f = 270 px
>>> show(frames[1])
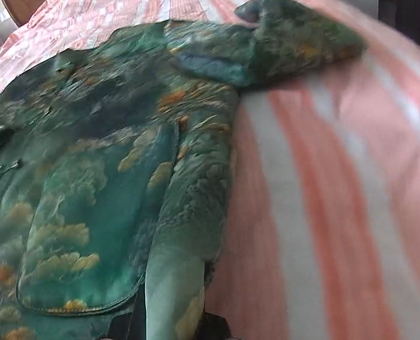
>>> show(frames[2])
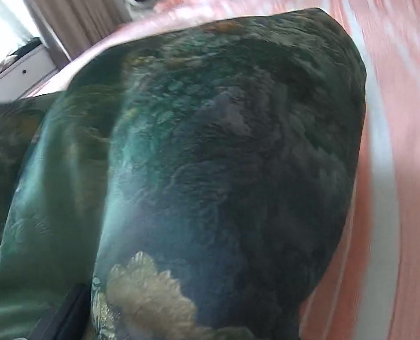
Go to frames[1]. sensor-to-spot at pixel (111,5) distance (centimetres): 97
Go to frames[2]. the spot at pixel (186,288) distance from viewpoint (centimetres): 6
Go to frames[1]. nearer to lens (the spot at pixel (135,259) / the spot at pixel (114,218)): spot at pixel (135,259)
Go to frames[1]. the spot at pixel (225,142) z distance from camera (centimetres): 21
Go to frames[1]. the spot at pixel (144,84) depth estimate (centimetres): 31
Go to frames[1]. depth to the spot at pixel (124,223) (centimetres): 17
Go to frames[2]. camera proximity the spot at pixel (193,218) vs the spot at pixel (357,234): spot at pixel (193,218)
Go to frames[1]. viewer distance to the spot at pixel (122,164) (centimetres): 21
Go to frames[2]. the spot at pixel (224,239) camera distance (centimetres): 7
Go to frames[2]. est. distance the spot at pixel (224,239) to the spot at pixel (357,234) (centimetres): 17
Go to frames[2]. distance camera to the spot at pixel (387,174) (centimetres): 23
